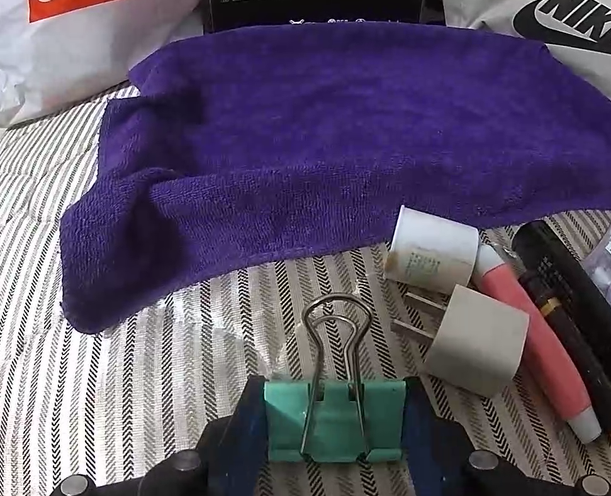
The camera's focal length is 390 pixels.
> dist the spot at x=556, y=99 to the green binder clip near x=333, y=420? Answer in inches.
12.3 in
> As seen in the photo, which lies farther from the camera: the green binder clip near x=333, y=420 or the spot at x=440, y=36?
The spot at x=440, y=36
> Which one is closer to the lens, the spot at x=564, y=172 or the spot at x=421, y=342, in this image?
The spot at x=421, y=342
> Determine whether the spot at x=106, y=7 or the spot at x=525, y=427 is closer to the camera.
The spot at x=525, y=427
